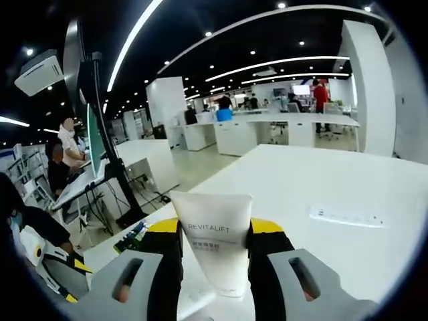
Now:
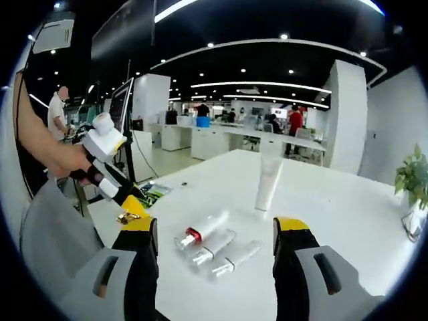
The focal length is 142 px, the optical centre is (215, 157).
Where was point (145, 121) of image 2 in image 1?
[166, 125]
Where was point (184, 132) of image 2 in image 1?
[207, 128]
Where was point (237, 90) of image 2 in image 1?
[253, 74]
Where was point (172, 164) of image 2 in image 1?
[199, 166]
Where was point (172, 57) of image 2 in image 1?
[175, 57]
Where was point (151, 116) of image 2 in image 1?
[170, 119]
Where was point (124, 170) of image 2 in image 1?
[148, 183]
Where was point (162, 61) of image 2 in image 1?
[166, 63]
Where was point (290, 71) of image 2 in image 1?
[301, 43]
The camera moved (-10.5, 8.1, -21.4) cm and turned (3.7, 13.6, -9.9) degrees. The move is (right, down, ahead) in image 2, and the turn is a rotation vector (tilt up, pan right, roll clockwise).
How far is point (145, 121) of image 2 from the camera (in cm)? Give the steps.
Match in image 1: (166, 125)
Lens distortion: too large to triangulate
Depth by eye ≈ 413.5 cm
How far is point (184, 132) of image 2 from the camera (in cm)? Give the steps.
Match in image 1: (207, 128)
Lens distortion: small
Without the rotation = (207, 128) rotated by (-3.7, -13.6, 9.9) degrees = (177, 133)
Parallax in x = 177 − 184 = -7 px, too small to triangulate
Depth by eye ≈ 389.3 cm
